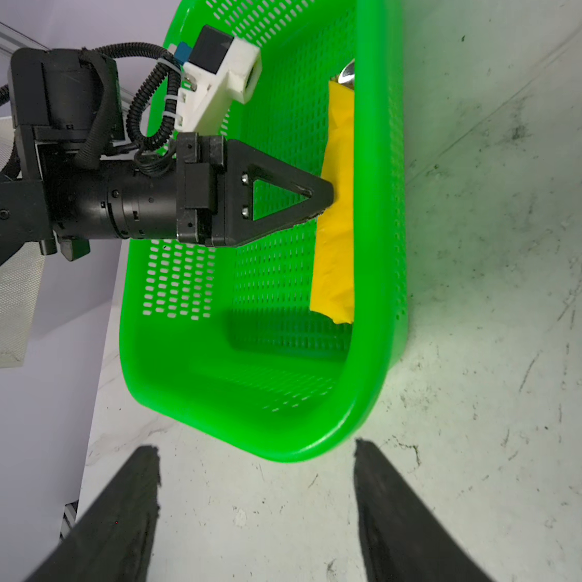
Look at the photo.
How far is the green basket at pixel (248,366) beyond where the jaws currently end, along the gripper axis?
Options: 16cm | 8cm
16cm

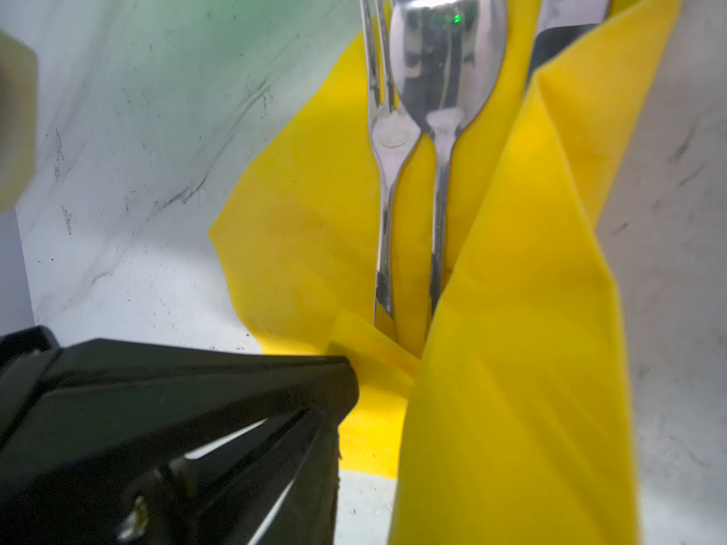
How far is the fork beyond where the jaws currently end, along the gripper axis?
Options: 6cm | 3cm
6cm

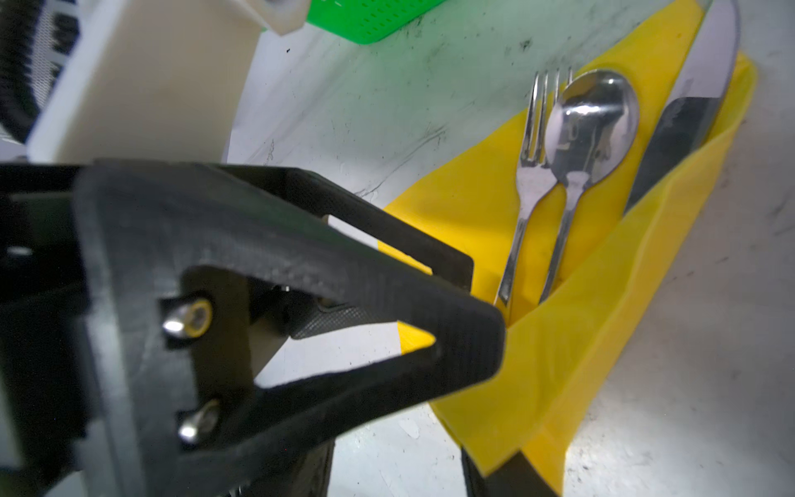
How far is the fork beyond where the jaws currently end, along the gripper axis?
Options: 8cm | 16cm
8cm

